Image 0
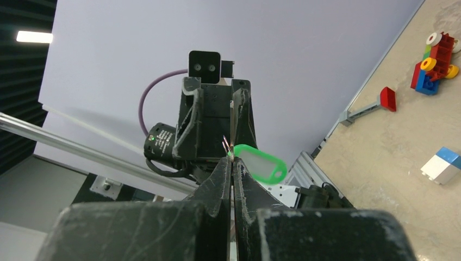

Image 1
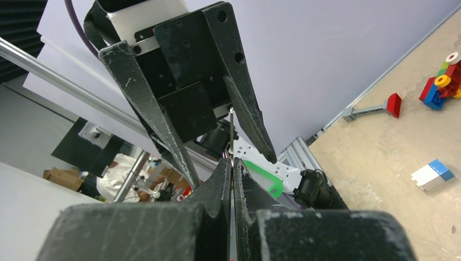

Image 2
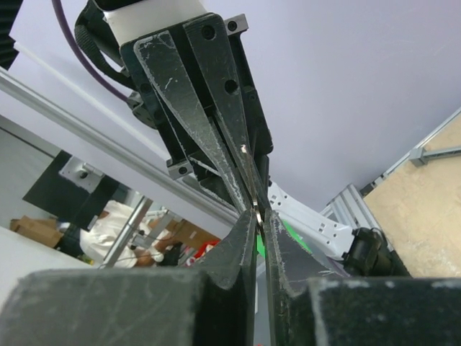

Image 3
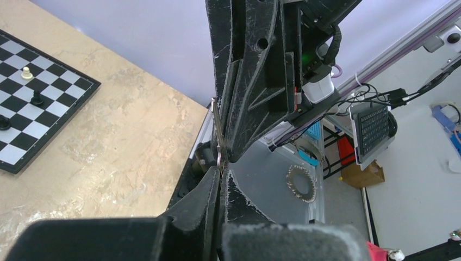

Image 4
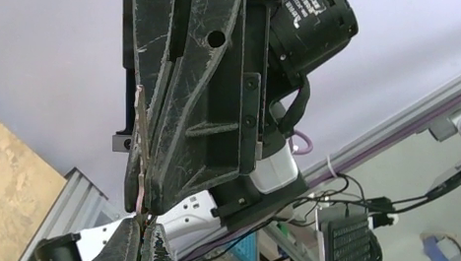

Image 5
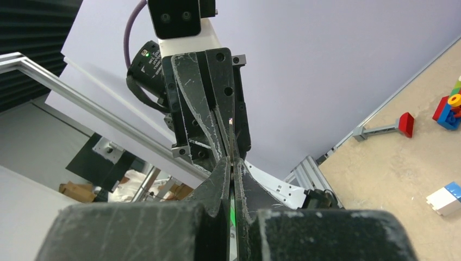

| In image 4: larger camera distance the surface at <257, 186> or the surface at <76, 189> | the surface at <76, 189> |
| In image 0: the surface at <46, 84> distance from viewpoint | 30.5 inches |
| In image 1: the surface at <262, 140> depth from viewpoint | 6.4 inches |
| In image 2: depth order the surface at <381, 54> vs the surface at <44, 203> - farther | the surface at <44, 203> |
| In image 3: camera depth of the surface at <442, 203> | 79.9 inches |
